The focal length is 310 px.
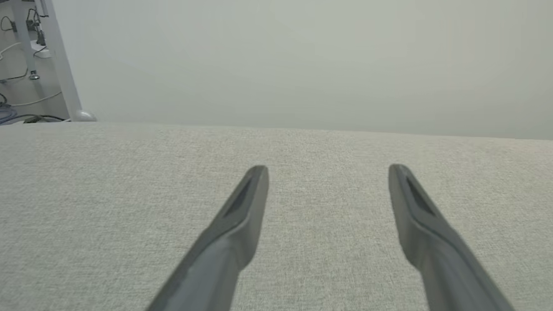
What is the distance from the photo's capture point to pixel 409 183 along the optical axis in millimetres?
92

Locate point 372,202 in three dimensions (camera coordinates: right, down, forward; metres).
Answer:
(0.089, 0.043, 0.275)

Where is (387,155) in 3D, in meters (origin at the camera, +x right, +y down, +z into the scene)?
(0.133, 0.000, 0.352)

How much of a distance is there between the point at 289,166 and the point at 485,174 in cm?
22.7

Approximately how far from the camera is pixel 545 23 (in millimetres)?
522

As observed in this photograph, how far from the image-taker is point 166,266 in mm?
218

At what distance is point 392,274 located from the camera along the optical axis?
21.3cm

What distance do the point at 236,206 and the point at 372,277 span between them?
16.3cm

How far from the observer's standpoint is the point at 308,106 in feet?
2.087

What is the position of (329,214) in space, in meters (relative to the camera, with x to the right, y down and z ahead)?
(0.047, 0.051, 0.261)

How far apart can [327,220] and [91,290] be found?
0.170 m

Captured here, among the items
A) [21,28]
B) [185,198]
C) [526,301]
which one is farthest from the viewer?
[21,28]

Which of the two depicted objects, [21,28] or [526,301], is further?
[21,28]

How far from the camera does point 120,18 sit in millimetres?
552

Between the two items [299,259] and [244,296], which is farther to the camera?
[299,259]

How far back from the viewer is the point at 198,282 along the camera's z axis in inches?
2.62

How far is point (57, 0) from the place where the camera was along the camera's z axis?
0.539m

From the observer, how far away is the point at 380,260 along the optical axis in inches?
8.75

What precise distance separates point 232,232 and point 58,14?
652 mm

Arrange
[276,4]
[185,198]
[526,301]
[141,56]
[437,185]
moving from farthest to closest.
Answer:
[141,56] → [276,4] → [437,185] → [185,198] → [526,301]

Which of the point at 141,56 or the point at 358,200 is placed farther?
the point at 141,56

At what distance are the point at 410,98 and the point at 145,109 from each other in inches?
21.73

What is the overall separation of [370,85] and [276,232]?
459mm
